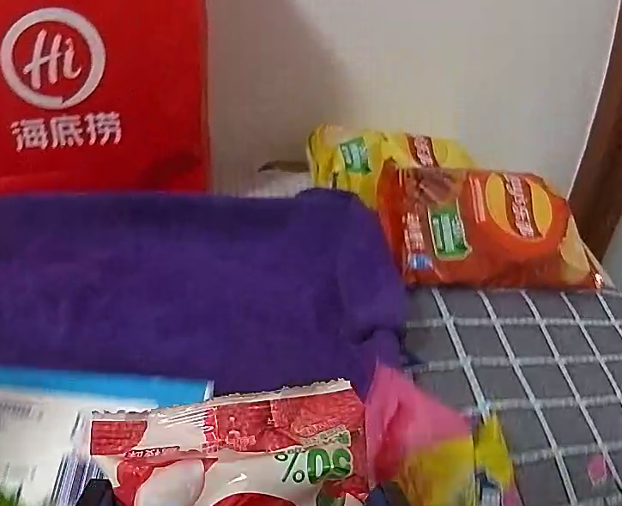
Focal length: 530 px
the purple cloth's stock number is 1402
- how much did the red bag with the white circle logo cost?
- can't tell from the photo
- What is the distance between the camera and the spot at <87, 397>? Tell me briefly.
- 21.9 cm or so.
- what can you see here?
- red bag, purple cloth, yellow and orange snack bags, red-and-white packet, pink and yellow wrapper, blue and white package, grey checked cloth
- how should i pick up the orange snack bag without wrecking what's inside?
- grip it lightly by a sealed edge so you don't crush the contents.
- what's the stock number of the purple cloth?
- it's 1402
